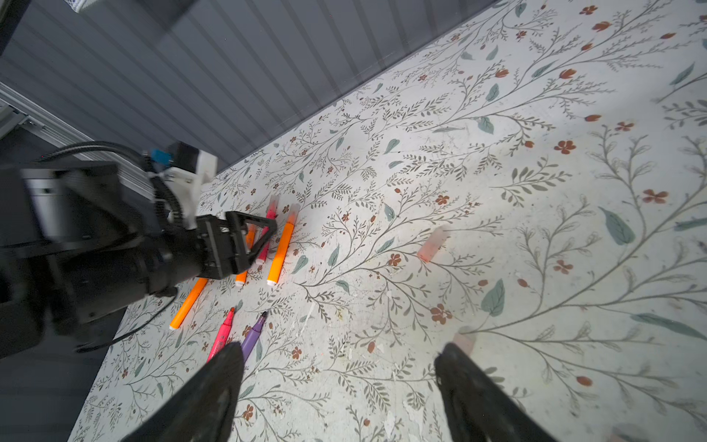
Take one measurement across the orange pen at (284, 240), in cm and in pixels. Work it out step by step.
Real size ≈ 14.1 cm
Endpoints: (271, 285), (295, 204)
Size in pixels = √((295 − 271)² + (285 − 204)²) = 84 px
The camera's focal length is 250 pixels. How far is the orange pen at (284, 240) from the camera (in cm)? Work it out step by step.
Depth = focal length × real size / size in pixels = 250 × 14.1 / 84 = 42.0 cm
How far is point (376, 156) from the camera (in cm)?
40.1
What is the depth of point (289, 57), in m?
0.53
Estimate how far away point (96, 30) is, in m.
0.49
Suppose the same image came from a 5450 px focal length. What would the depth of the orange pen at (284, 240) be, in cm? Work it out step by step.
Depth = focal length × real size / size in pixels = 5450 × 14.1 / 84 = 914.8 cm
